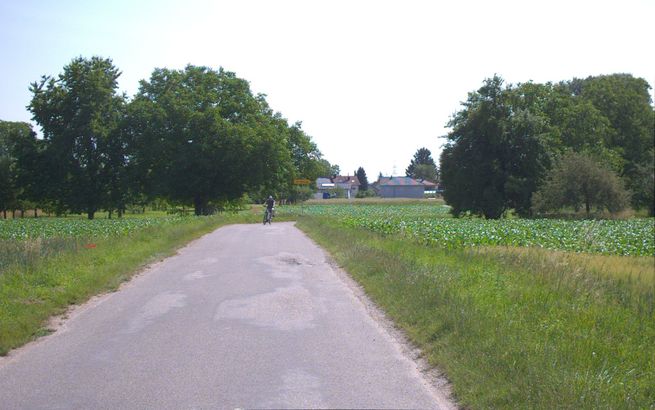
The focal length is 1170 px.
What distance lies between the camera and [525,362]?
8.82 metres

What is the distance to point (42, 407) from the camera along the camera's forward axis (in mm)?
8478

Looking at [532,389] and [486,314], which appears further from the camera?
[486,314]

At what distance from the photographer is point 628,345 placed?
368 inches

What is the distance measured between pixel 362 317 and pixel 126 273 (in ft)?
23.7

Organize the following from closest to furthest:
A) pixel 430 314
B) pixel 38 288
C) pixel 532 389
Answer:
pixel 532 389 → pixel 430 314 → pixel 38 288

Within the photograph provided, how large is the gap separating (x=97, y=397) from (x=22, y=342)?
3.26m

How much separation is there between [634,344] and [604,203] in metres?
65.3

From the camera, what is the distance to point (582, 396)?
23.7ft

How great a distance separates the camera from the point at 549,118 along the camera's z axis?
259 ft

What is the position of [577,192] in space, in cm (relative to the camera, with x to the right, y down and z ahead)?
(1583, -53, 7347)

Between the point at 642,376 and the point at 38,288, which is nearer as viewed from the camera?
the point at 642,376

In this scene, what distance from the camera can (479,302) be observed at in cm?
1251

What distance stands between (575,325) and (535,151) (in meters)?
69.9

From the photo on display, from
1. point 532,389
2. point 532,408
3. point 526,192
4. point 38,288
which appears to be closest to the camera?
point 532,408

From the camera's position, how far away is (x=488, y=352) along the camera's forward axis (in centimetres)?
971

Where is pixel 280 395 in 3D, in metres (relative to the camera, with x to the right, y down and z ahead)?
(-0.33, 1.43, 8.66)

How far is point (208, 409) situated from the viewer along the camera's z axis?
8.12 m

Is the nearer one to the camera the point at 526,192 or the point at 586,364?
the point at 586,364

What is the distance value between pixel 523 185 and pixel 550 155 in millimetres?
3607

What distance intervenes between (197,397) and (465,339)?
8.45 feet

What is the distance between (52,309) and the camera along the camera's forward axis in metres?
14.2

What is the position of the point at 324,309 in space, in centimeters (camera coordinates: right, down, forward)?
(-1, 136, 1478)
